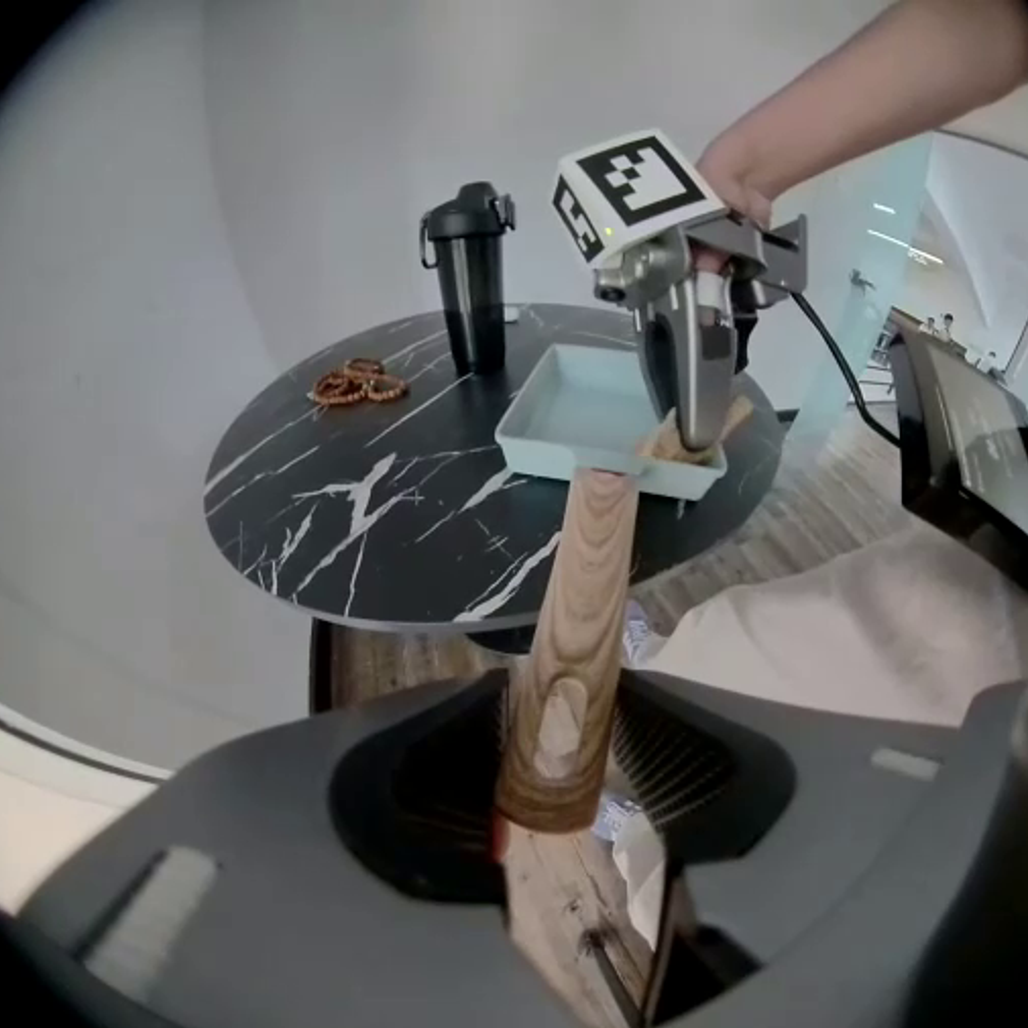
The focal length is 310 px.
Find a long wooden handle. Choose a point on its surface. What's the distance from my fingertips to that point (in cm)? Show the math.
Where the fingertips would meet: at (577, 662), depth ≈ 11.0 cm
Long wooden handle: at (564, 689), depth ≈ 9.3 cm
Ahead = object depth - fingertip depth = 9.3 - 11.0 = -1.7 cm
Right of the fingertips ≈ -0.5 cm
Down from the fingertips ≈ 0.2 cm
Distance = √(ahead² + right² + down²) = √((-1.7)² + (-0.5)² + 0.2²) = 1.8 cm
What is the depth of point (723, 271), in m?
0.138
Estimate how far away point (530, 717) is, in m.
0.084
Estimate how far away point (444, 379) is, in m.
0.359
